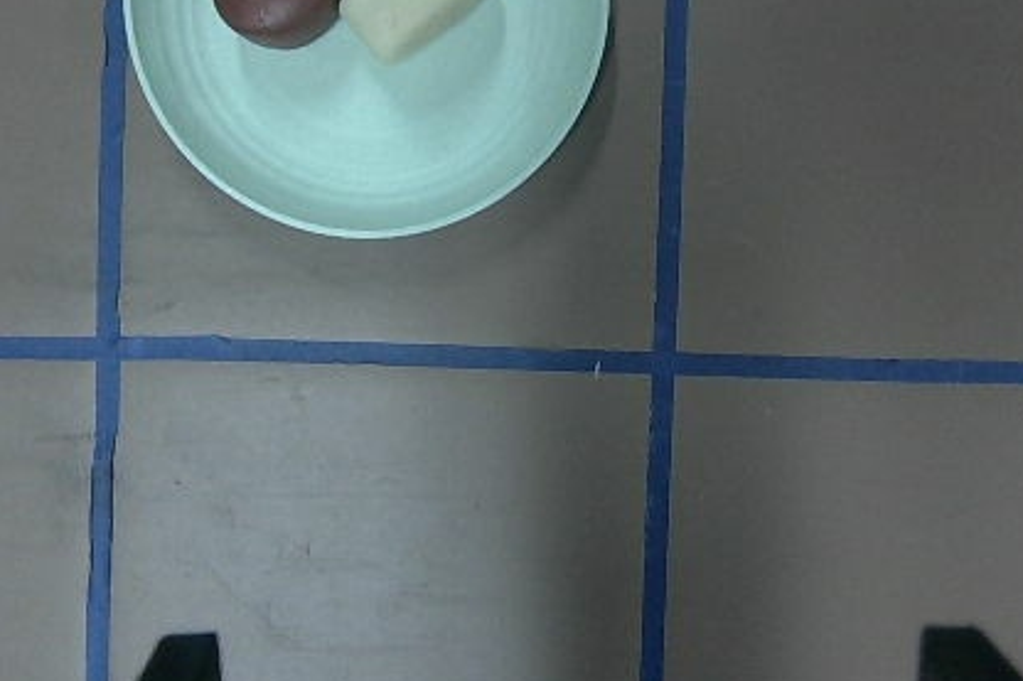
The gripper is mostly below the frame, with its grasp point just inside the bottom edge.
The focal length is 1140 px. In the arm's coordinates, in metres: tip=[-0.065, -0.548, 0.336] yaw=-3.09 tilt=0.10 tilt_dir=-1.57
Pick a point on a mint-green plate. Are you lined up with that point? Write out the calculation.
Mint-green plate: pixel (345, 143)
Where the gripper would land: (500, 373)
Gap right in the image ≈ -0.066 m
Gap up in the image ≈ 0.102 m
Image right, in the arm's axes = (cos(yaw), sin(yaw)) = (cos(-3.09), sin(-3.09)) = (-0.999, -0.052)
Image up, in the arm's axes = (-sin(yaw), cos(yaw)) = (0.052, -0.999)
Move = gap right * image right + gap up * image up = -0.066 * (-0.999, -0.052) + 0.102 * (0.052, -0.999) = (0.071, -0.098) m
New position = tip + move = (-0.065, -0.548) + (0.071, -0.098) = (0.006, -0.646) m
Distance to move = sqrt(0.071^2 + (-0.098)^2) = 0.121 m
Lined up (within 0.02 m)? 0.121 >= 0.02, so no
